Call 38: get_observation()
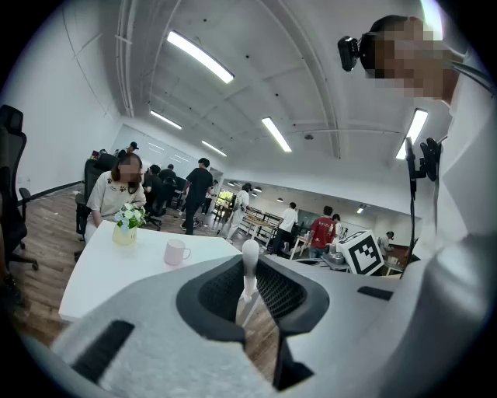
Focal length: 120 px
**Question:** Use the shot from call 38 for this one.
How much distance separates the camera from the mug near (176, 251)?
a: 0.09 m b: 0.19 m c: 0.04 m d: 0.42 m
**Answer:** d

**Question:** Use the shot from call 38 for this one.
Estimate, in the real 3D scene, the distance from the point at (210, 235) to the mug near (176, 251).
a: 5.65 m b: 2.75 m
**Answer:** b

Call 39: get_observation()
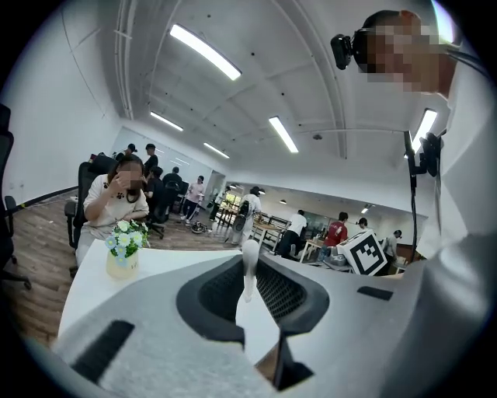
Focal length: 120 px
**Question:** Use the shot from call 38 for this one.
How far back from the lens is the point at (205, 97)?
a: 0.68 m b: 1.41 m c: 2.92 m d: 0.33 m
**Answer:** c

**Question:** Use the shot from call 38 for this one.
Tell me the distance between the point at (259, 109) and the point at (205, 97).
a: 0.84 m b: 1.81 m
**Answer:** b

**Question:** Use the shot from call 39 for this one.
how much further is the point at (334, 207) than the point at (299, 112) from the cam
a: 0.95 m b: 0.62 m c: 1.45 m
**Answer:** c

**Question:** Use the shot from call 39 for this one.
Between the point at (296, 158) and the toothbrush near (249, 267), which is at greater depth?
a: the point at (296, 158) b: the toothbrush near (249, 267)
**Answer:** a

